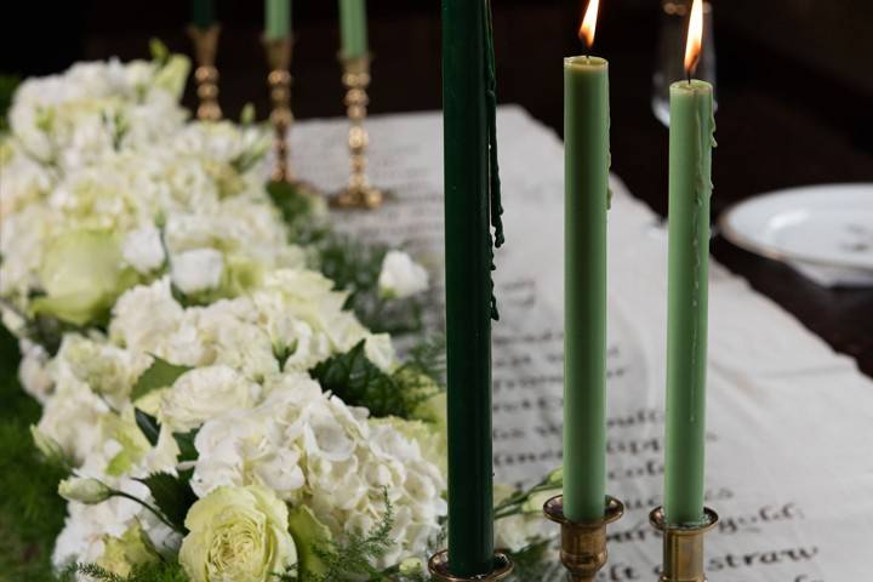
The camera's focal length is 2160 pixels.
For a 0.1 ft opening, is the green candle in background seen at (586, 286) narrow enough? Yes.
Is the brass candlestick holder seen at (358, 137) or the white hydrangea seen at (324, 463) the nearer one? The white hydrangea.
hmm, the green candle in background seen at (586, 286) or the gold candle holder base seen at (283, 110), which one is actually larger The green candle in background.
